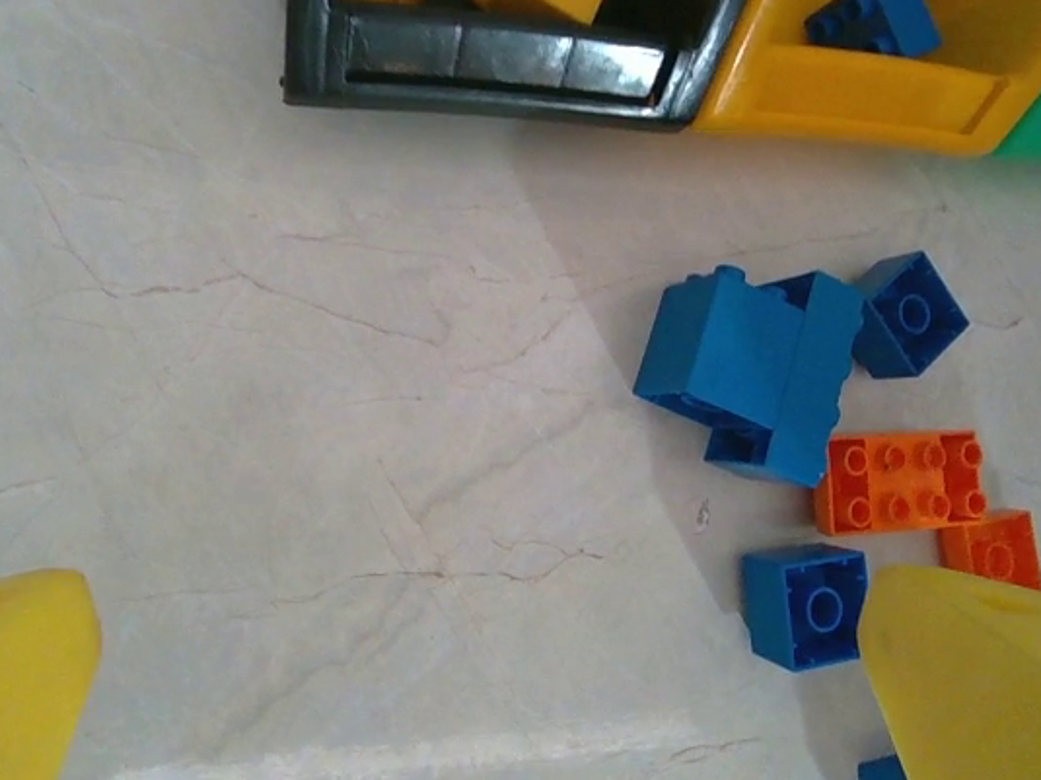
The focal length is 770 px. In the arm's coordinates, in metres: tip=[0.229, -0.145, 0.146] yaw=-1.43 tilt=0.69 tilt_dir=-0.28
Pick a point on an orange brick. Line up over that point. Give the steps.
Orange brick: at (995, 549)
Where the gripper would land: (327, 518)
Error right in the picture: about 0.233 m
Error up in the picture: about -0.020 m
Picture right, in the arm's axes = (cos(yaw), sin(yaw)) = (cos(-1.43), sin(-1.43)) = (0.140, -0.990)
Picture up, in the arm's axes = (-sin(yaw), cos(yaw)) = (0.990, 0.140)
Move = error right * picture right + error up * picture up = 0.233 * (0.140, -0.990) + (-0.020) * (0.990, 0.140) = (0.013, -0.233) m
Goal = tip + move = (0.229, -0.145) + (0.013, -0.233) = (0.242, -0.378) m
Distance to move = sqrt(0.013^2 + (-0.233)^2) = 0.233 m
Lined up already (within 0.02 m)? 0.233 >= 0.02, so no
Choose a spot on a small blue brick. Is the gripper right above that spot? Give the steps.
Small blue brick: at (913, 316)
Where the gripper would land: (327, 518)
Error right in the picture: about 0.195 m
Error up in the picture: about 0.061 m
Picture right, in the arm's axes = (cos(yaw), sin(yaw)) = (cos(-1.43), sin(-1.43)) = (0.140, -0.990)
Picture up, in the arm's axes = (-sin(yaw), cos(yaw)) = (0.990, 0.140)
Move = error right * picture right + error up * picture up = 0.195 * (0.140, -0.990) + 0.061 * (0.990, 0.140) = (0.088, -0.185) m
Goal = tip + move = (0.229, -0.145) + (0.088, -0.185) = (0.317, -0.330) m
Distance to move = sqrt(0.088^2 + (-0.185)^2) = 0.205 m
Lined up (within 0.02 m)? 0.205 >= 0.02, so no
